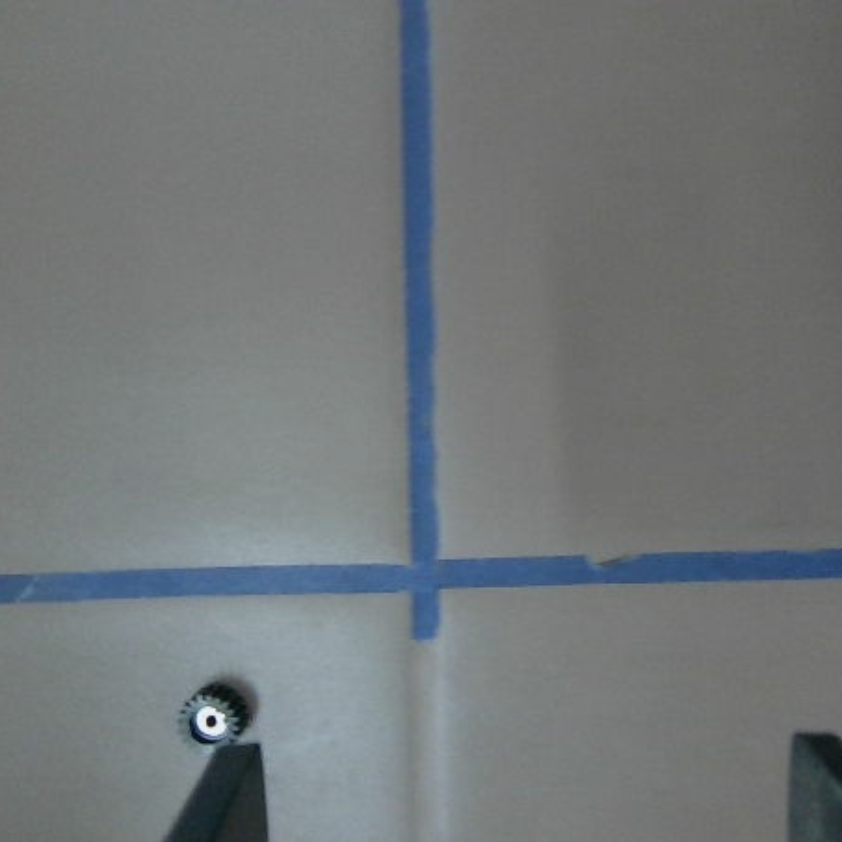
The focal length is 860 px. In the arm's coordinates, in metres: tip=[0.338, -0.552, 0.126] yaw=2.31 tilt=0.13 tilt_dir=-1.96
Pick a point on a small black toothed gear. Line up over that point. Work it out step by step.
Small black toothed gear: at (216, 714)
Where the gripper would land: (518, 623)
Error right in the picture ≈ -0.106 m
Error up in the picture ≈ -0.030 m
Picture right, in the arm's axes = (cos(yaw), sin(yaw)) = (cos(2.31), sin(2.31)) = (-0.674, 0.739)
Picture up, in the arm's axes = (-sin(yaw), cos(yaw)) = (-0.739, -0.674)
Move = error right * picture right + error up * picture up = -0.106 * (-0.674, 0.739) + (-0.030) * (-0.739, -0.674) = (0.094, -0.058) m
Goal = tip + move = (0.338, -0.552) + (0.094, -0.058) = (0.432, -0.610) m
Distance to move = sqrt(0.094^2 + (-0.058)^2) = 0.110 m
Lined up before the move (within 0.02 m)? 0.110 >= 0.02, so no
